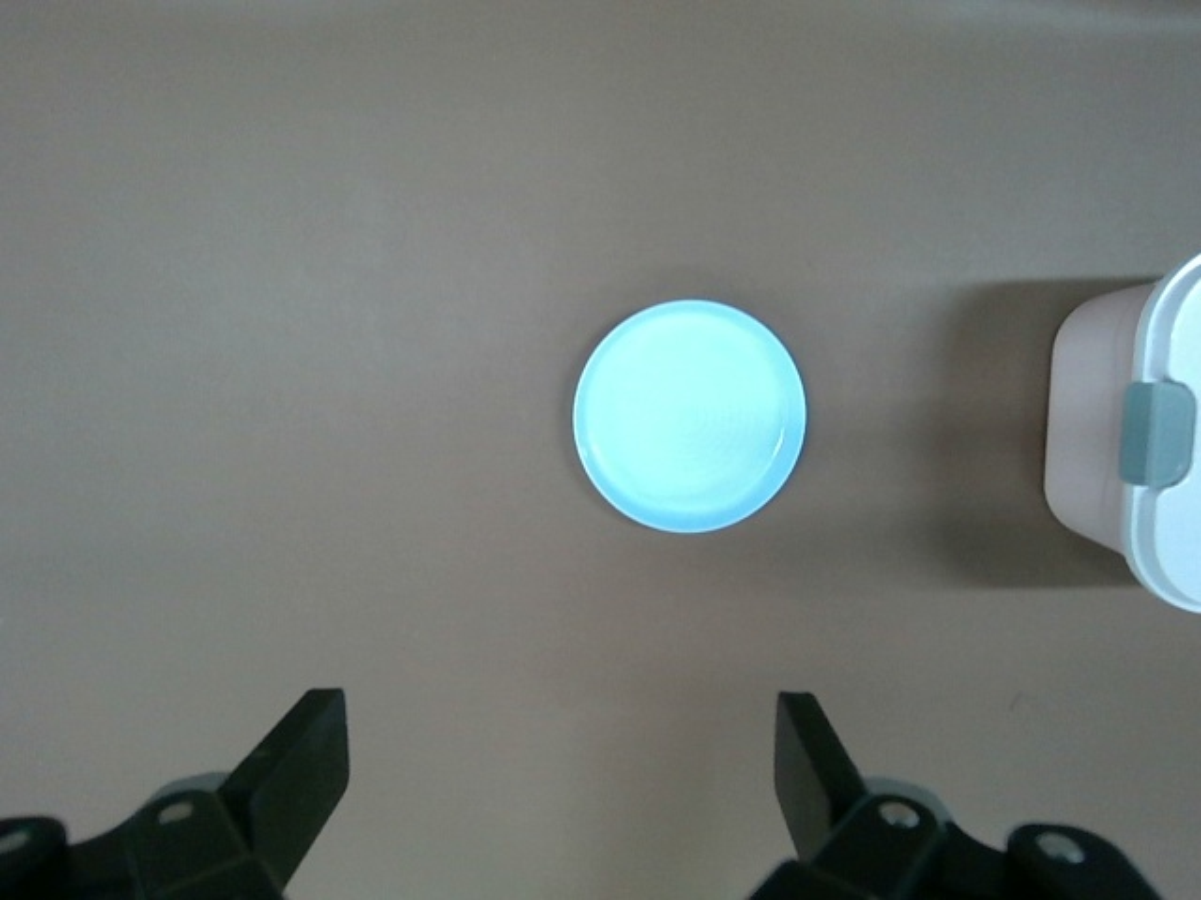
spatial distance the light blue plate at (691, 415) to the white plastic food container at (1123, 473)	298 millimetres.
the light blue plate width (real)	185 millimetres.
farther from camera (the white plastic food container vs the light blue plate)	The light blue plate.
